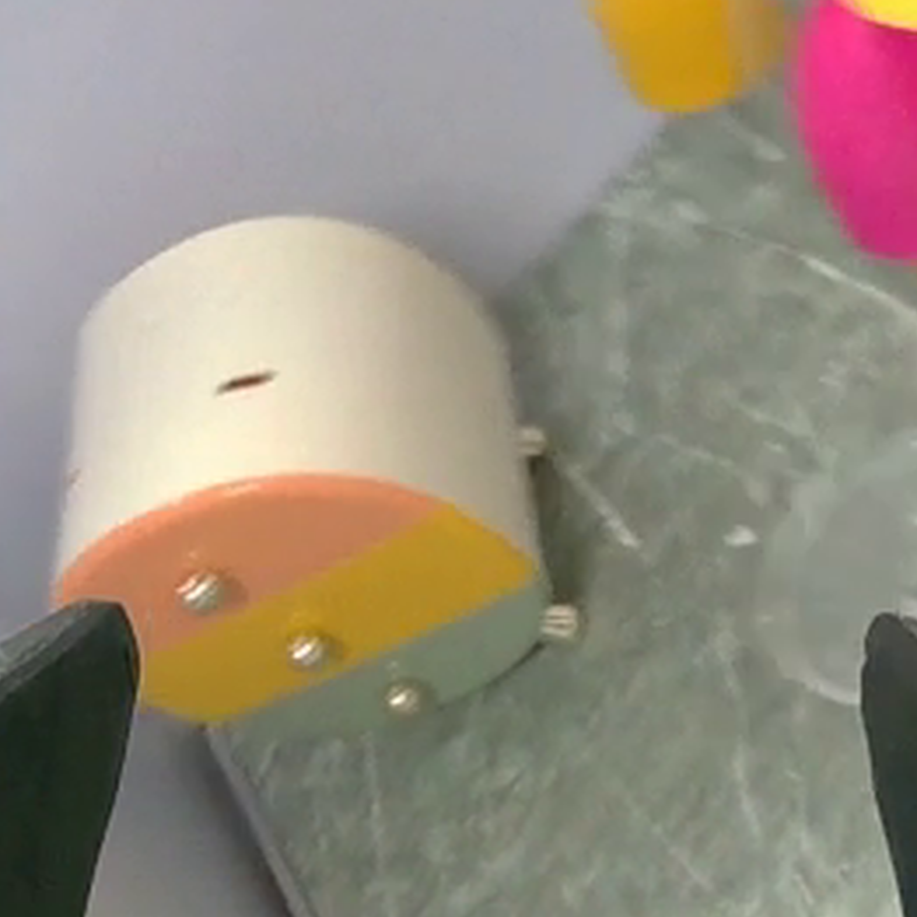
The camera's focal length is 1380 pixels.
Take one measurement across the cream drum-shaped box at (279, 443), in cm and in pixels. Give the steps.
Physical size ≈ 27.9 cm
Edges: (233, 224), (339, 727)
Size in the image = √((339 − 233)² + (727 − 224)²) = 514 px
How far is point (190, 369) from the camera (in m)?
0.639
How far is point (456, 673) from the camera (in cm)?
73.7
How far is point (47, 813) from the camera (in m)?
0.125
